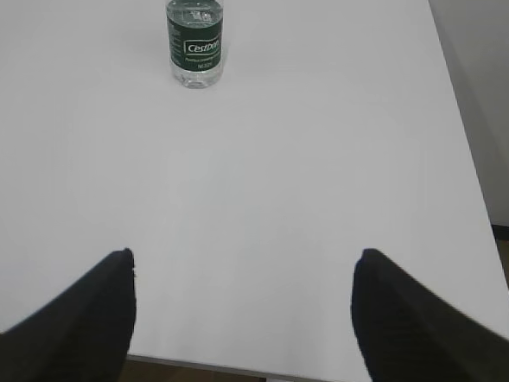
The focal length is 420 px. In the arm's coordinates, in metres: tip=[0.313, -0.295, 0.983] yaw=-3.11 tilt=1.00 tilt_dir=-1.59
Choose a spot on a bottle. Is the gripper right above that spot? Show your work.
Bottle: pixel (194, 4)
Spot straight below the gripper: (216, 376)
Error right in the image ≈ -0.029 m
Error up in the image ≈ 0.317 m
Image right, in the arm's axes = (cos(yaw), sin(yaw)) = (cos(-3.11), sin(-3.11)) = (-1.000, -0.032)
Image up, in the arm's axes = (-sin(yaw), cos(yaw)) = (0.032, -1.000)
Move = error right * image right + error up * image up = -0.029 * (-1.000, -0.032) + 0.317 * (0.032, -1.000) = (0.039, -0.316) m
Goal = tip + move = (0.313, -0.295) + (0.039, -0.316) = (0.352, -0.611) m
Length of the move = sqrt(0.039^2 + (-0.316)^2) = 0.318 m
Lined up (within 0.02 m)? 0.318 >= 0.02, so no
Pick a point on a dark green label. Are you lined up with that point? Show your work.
Dark green label: pixel (195, 47)
Spot straight below the gripper: (216, 376)
Error right in the image ≈ -0.027 m
Error up in the image ≈ 0.306 m
Image right, in the arm's axes = (cos(yaw), sin(yaw)) = (cos(-3.11), sin(-3.11)) = (-1.000, -0.032)
Image up, in the arm's axes = (-sin(yaw), cos(yaw)) = (0.032, -1.000)
Move = error right * image right + error up * image up = -0.027 * (-1.000, -0.032) + 0.306 * (0.032, -1.000) = (0.037, -0.305) m
Goal = tip + move = (0.313, -0.295) + (0.037, -0.305) = (0.350, -0.600) m
Length of the move = sqrt(0.037^2 + (-0.305)^2) = 0.307 m
Lined up (within 0.02 m)? 0.307 >= 0.02, so no
